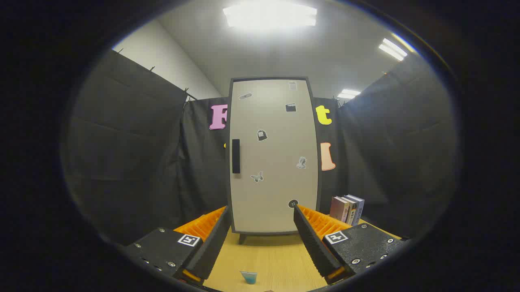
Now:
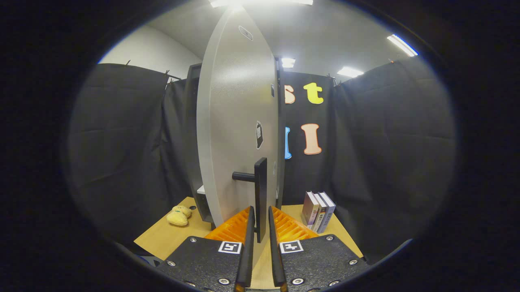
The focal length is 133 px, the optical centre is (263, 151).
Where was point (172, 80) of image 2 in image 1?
[190, 99]
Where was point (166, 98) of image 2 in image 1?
[185, 115]
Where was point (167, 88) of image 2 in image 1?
[185, 106]
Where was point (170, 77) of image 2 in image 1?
[188, 95]
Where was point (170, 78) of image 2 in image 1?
[188, 97]
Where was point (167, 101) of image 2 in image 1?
[184, 120]
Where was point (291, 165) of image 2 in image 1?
hidden
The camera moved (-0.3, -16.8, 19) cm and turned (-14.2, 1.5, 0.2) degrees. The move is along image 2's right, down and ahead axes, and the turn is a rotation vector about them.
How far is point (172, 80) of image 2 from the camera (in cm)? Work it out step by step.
Match in image 1: (190, 99)
Lens distortion: too large to triangulate
Depth by eye ≈ 104.1 cm
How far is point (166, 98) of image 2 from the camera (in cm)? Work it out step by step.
Match in image 1: (185, 115)
Lens distortion: too large to triangulate
Depth by eye ≈ 96.9 cm
